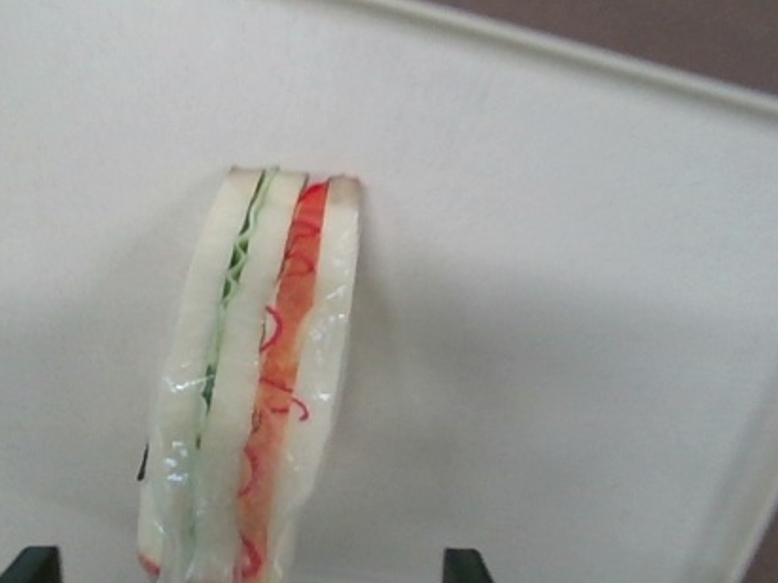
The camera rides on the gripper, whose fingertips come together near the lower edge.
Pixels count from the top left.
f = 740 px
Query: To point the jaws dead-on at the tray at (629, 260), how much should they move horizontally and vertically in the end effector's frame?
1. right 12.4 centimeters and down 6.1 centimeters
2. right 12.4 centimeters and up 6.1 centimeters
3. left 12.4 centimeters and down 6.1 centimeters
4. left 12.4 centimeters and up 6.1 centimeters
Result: 2
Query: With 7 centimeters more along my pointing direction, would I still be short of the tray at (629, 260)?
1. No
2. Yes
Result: 2
